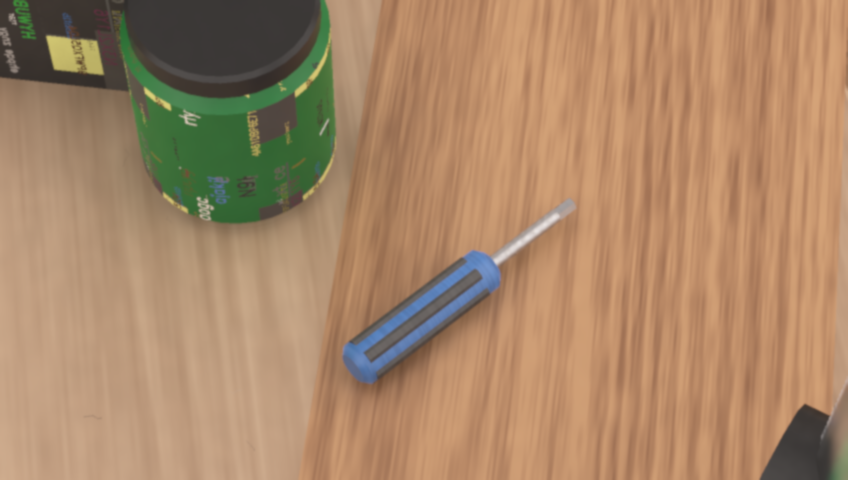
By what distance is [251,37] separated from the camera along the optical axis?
920 mm

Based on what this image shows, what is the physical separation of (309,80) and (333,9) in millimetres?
139

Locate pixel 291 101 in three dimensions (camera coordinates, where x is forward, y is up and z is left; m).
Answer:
(0.935, 0.058, 0.056)

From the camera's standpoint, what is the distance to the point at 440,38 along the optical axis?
105.9cm

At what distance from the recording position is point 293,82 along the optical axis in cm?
93.0

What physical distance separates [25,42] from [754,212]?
34.2cm

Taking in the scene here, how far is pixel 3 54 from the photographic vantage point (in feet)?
3.38

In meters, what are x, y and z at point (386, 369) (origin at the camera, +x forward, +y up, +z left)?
(0.952, -0.056, 0.016)

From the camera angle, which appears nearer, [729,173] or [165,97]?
[165,97]

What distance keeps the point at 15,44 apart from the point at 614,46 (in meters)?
0.28

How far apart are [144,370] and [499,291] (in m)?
0.16

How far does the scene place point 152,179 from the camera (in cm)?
100.6

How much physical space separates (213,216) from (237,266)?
0.082ft

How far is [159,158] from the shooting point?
977mm

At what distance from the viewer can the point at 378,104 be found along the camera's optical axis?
1.04 m

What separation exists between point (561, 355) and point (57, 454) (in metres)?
0.22

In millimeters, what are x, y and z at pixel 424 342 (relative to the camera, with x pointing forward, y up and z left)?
(960, -44, 0)

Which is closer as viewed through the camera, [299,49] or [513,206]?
[299,49]

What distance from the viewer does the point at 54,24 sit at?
3.291 ft

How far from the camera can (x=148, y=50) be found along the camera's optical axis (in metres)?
0.92
